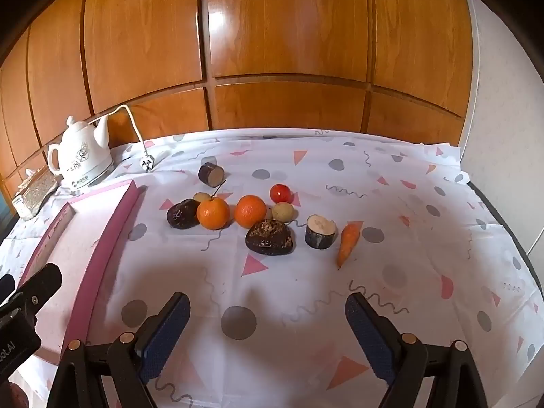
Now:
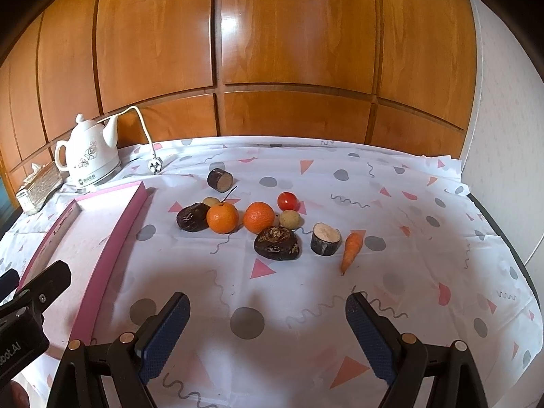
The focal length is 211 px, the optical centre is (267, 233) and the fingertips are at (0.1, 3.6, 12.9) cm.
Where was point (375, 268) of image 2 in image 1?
[374, 260]
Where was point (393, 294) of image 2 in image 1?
[393, 287]
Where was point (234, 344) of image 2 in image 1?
[226, 344]
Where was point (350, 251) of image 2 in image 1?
[347, 243]
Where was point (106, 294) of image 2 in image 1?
[99, 295]
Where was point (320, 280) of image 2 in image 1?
[316, 274]
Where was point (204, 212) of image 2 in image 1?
[194, 208]
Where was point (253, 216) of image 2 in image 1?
[243, 210]
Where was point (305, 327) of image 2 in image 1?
[301, 325]
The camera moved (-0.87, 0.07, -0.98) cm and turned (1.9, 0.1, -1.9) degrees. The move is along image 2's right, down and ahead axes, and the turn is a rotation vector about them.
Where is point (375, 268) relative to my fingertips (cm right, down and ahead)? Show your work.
Match in image 1: (374, 260)
Lens distortion: too large to triangulate
Depth by eye ≈ 21.7 cm
Right of the camera ≈ 12.4 cm
Down from the camera ≈ 4.0 cm
From the fingertips = (right, down, depth) − fingertips = (12.4, 4.0, 21.7) − (0.1, 3.6, 12.9) = (12.3, 0.4, 8.8) cm
Is that point where the fingertips would close? no
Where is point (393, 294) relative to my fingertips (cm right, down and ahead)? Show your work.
Match in image 1: (393, 287)
Lens distortion: too large to triangulate
Depth by eye ≈ 18.8 cm
Right of the camera ≈ 13.4 cm
Down from the camera ≈ 6.4 cm
From the fingertips = (right, down, depth) − fingertips = (13.4, 6.4, 18.8) − (0.1, 3.6, 12.9) = (13.3, 2.8, 5.9) cm
Is that point where the fingertips would close? no
